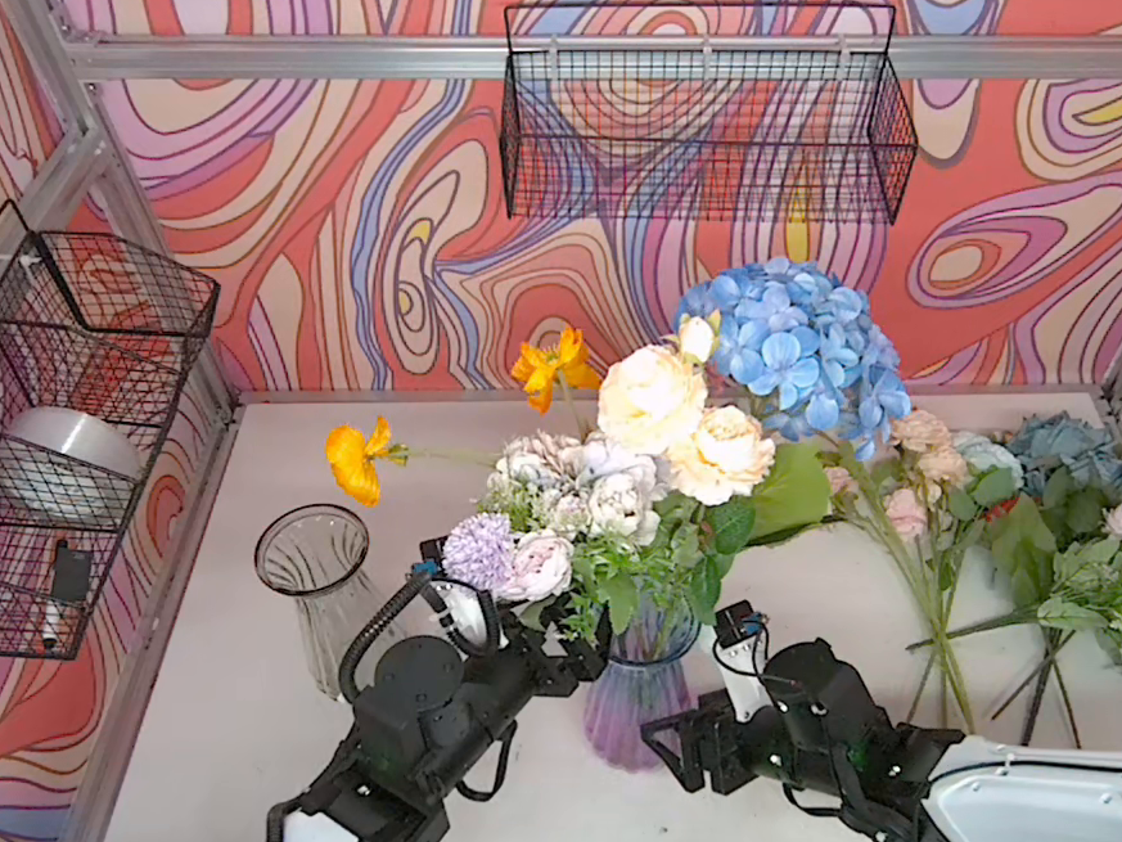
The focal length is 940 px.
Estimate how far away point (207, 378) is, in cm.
121.7
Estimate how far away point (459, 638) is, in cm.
69.0
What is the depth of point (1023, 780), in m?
0.58
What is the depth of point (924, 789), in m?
0.63
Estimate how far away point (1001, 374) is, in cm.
128.6
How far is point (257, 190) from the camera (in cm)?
104.9
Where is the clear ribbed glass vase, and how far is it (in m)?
(318, 552), 0.852 m
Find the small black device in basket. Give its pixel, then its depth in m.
(75, 564), 0.746 m
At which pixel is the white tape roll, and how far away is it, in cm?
(72, 432), 75.5 cm
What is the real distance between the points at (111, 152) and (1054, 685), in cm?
111.4
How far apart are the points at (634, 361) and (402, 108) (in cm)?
52.1
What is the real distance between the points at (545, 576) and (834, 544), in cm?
51.6
